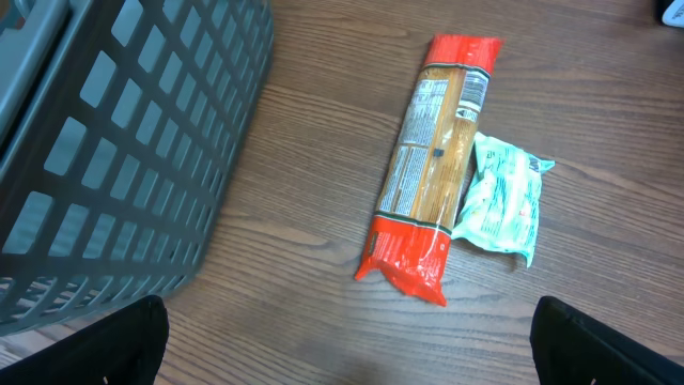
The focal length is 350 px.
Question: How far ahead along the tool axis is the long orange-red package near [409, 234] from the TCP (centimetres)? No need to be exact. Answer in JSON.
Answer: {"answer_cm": 21}

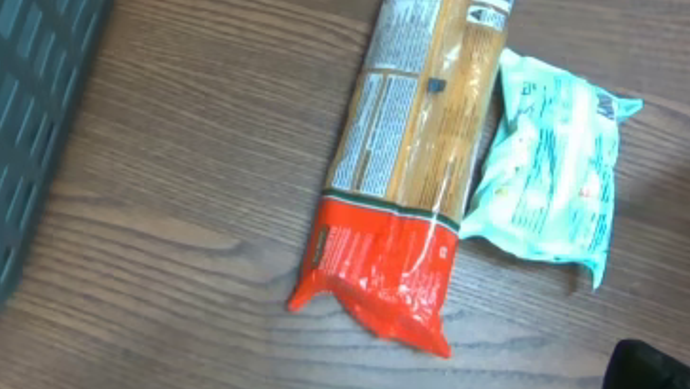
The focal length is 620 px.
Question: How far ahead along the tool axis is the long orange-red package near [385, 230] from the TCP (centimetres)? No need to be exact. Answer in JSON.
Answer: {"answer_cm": 21}

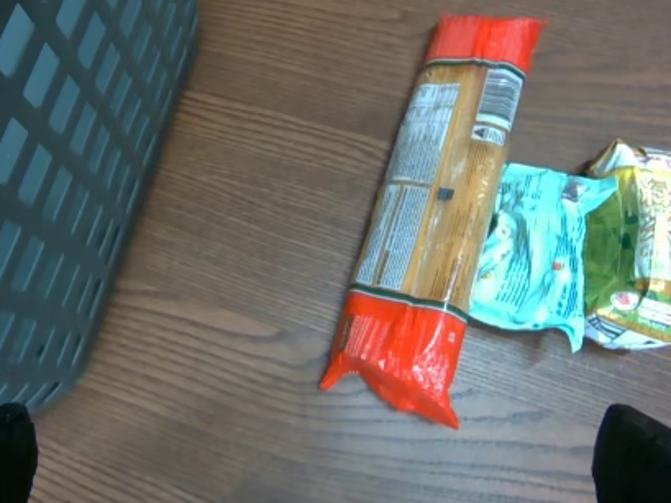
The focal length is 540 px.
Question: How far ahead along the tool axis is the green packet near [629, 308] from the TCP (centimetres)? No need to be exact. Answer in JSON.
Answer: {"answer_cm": 20}

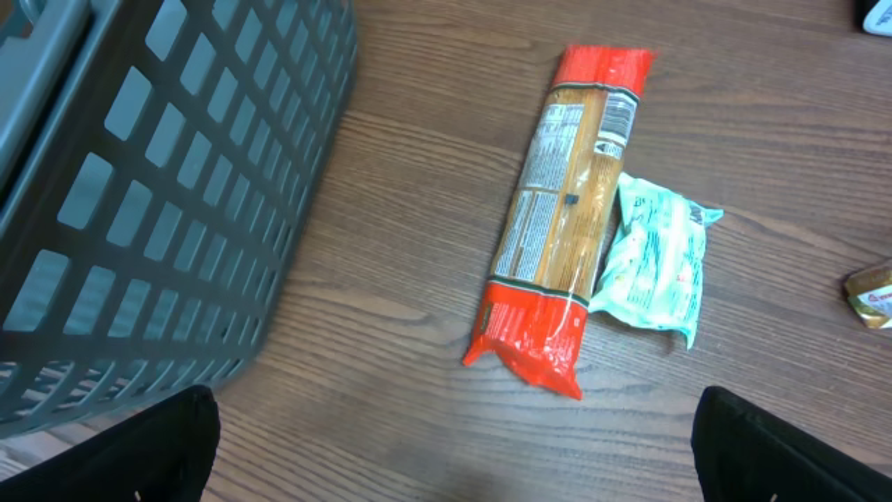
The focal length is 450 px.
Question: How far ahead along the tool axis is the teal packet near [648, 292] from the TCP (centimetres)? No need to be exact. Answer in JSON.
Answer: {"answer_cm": 22}

